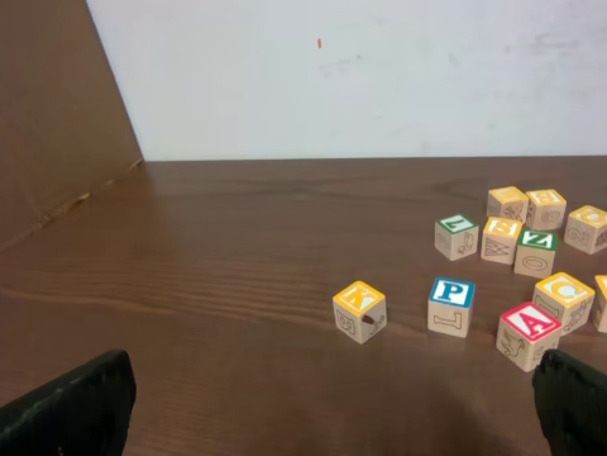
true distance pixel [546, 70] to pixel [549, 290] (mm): 342
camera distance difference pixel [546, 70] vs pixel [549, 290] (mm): 205
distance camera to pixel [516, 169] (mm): 521
